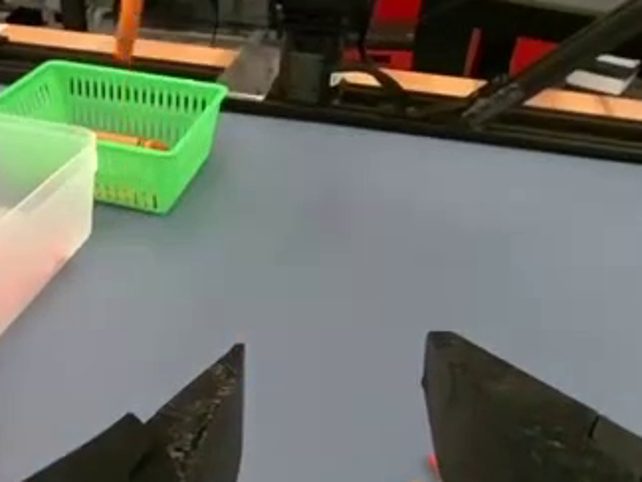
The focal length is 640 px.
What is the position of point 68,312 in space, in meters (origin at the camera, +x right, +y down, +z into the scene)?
(-0.139, 0.039, 0.341)

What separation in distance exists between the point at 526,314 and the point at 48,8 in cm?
250.0

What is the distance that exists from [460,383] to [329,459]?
213 millimetres

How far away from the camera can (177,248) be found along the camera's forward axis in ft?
1.302

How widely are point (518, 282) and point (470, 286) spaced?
0.032 m

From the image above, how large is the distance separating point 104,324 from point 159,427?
288mm

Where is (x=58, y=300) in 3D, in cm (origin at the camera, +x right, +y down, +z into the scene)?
(-14.7, 3.3, 34.7)

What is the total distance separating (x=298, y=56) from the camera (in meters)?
0.552

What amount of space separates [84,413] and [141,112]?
0.910ft

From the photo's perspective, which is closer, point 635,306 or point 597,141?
point 635,306

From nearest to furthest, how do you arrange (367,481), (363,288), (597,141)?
(367,481), (363,288), (597,141)

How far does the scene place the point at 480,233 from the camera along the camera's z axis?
44.6 centimetres

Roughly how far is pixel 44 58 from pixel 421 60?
512 millimetres

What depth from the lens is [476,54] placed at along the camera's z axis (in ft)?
2.962

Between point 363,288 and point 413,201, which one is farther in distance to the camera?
point 413,201

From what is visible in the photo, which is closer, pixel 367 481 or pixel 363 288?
pixel 367 481

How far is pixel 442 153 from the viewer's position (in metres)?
0.538

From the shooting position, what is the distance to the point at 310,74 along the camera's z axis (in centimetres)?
55.8

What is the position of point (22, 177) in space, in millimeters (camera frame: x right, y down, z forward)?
(-196, -42, 406)

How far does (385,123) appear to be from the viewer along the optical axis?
556 millimetres

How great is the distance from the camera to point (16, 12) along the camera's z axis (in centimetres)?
248.9

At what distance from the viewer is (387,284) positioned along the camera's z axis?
39.0 centimetres

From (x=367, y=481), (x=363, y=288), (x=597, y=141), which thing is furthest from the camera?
(x=597, y=141)
